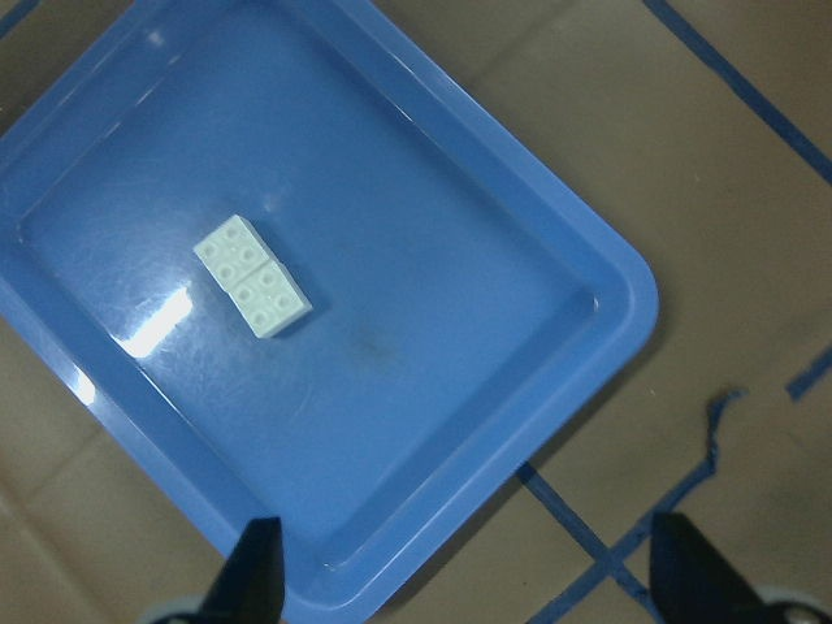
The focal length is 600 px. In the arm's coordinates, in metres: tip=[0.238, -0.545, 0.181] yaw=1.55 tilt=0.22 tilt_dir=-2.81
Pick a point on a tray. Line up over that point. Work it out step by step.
Tray: pixel (477, 299)
Going straight down, the gripper lands at: (467, 455)
Gap right in the image ≈ 0.007 m
Gap up in the image ≈ 0.086 m
Image right, in the arm's axes = (cos(yaw), sin(yaw)) = (cos(1.55), sin(1.55)) = (0.021, 1.000)
Image up, in the arm's axes = (-sin(yaw), cos(yaw)) = (-1.000, 0.021)
Move = gap right · image right + gap up · image up = 0.007 · (0.021, 1.000) + 0.086 · (-1.000, 0.021) = (-0.086, 0.009) m
New position = tip + move = (0.238, -0.545) + (-0.086, 0.009) = (0.152, -0.536) m
Length of the move = √((-0.086)² + 0.009²) = 0.086 m
Lined up before moving (within 0.02 m)? 0.086 ≥ 0.02, so no
